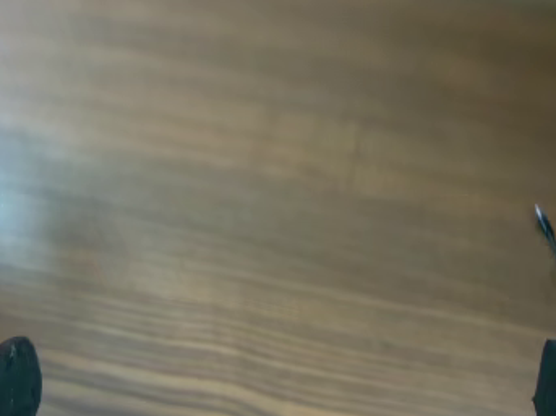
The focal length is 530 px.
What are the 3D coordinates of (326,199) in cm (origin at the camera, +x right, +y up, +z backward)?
(5.3, 0.9, -56.7)

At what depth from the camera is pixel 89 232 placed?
532mm

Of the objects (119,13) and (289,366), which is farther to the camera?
(119,13)

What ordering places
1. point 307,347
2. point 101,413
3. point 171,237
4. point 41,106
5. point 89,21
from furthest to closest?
1. point 89,21
2. point 41,106
3. point 171,237
4. point 307,347
5. point 101,413

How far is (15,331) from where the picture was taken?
0.479 metres

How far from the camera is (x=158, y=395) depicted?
0.459 meters

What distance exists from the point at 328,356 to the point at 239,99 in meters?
0.319

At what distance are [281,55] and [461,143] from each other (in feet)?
0.832

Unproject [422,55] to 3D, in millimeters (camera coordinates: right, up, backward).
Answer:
(196, 206, -693)

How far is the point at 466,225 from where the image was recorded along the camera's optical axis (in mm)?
561

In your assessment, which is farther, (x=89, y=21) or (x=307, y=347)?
(x=89, y=21)

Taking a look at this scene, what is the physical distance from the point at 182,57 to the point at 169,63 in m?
0.019

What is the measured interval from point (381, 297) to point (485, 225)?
0.148 meters

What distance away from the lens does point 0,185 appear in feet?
1.814

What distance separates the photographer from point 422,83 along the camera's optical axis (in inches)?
26.20

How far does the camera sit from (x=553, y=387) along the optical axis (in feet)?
0.307

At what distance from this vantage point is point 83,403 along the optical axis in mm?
453

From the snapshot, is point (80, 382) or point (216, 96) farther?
point (216, 96)

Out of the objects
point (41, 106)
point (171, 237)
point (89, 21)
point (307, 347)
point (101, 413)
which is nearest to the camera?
point (101, 413)

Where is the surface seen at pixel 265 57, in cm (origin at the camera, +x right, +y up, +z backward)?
(-1.6, 19.6, -67.2)

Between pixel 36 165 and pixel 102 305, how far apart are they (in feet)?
0.595

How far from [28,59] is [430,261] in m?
0.533

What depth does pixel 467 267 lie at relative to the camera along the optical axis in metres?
0.535
